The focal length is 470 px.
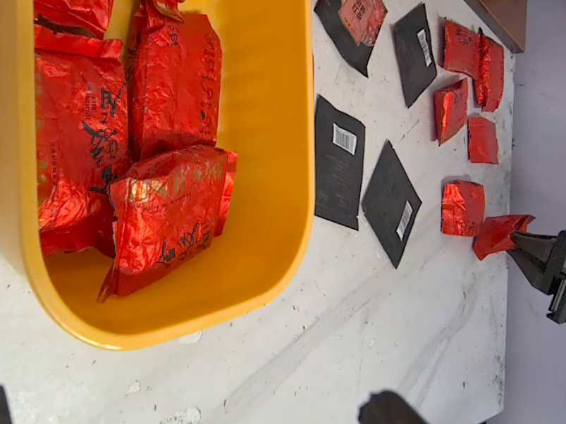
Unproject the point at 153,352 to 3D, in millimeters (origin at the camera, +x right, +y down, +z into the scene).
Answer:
(-75, 74, 271)

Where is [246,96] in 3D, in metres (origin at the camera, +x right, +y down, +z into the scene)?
(-0.024, -0.066, 0.282)

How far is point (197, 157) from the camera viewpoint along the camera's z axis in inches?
9.17

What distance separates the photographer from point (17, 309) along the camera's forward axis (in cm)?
20.6

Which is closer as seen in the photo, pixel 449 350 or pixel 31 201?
pixel 31 201

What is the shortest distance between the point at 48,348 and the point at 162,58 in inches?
5.73

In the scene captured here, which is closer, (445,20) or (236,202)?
(236,202)

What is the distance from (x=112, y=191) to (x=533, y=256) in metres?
0.56

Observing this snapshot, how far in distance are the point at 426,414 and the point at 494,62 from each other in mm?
407

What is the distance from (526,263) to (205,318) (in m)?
0.52

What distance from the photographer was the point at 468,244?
2.160 ft

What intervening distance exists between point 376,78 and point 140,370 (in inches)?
12.83

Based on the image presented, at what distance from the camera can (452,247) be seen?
622mm

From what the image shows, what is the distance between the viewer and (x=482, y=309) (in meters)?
0.71

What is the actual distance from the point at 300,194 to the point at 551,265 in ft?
1.41

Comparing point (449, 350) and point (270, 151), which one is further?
point (449, 350)

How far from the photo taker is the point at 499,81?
67.8cm

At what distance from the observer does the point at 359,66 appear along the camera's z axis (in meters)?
0.42

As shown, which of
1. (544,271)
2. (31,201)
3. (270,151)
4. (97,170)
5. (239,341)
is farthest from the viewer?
(544,271)

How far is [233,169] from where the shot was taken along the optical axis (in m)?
0.27

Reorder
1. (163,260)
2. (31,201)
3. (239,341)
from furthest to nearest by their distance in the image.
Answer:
(239,341), (163,260), (31,201)

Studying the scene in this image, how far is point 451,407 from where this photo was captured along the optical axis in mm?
629

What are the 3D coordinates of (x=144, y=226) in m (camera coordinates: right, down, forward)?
(-0.063, 0.006, 0.208)
